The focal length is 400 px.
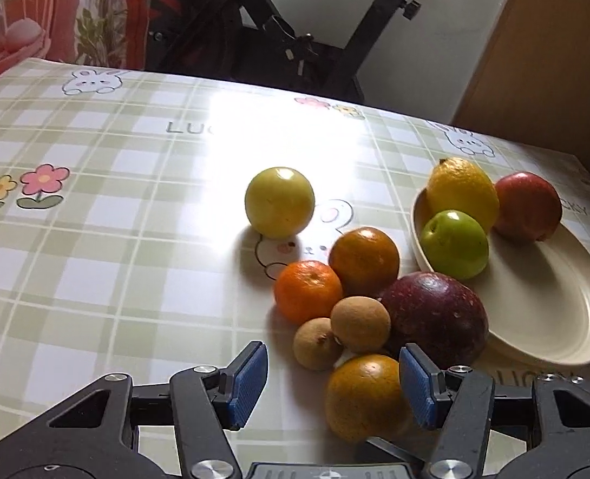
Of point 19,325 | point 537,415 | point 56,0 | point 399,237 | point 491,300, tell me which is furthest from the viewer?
point 56,0

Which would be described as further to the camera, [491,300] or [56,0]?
[56,0]

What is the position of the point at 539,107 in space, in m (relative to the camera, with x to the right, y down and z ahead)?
(0.408, -0.229, 0.569)

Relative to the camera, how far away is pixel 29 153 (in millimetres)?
279

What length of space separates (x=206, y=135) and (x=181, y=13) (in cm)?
95.4

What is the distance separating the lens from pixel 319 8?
118.4 centimetres

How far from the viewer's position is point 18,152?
278mm

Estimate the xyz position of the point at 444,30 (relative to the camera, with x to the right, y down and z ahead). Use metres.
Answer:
(0.468, -0.683, 1.120)

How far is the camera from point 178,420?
0.076 m

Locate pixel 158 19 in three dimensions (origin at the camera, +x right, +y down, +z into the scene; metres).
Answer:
(-0.435, -0.681, 1.077)

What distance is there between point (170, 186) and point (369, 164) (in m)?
0.182

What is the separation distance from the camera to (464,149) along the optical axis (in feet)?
1.479

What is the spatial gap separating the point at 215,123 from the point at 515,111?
20.27 inches

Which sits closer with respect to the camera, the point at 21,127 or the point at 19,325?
the point at 19,325

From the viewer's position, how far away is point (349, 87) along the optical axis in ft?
3.472

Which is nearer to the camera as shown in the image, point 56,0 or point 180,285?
point 180,285

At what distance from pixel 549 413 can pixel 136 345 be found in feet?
0.601

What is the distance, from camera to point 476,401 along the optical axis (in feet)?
0.264

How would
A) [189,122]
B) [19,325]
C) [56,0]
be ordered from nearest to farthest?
[19,325]
[189,122]
[56,0]

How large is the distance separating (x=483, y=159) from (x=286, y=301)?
0.351 metres

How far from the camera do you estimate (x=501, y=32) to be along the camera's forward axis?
529 millimetres

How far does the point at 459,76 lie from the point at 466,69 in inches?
1.39

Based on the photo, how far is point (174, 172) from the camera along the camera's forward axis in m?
0.298
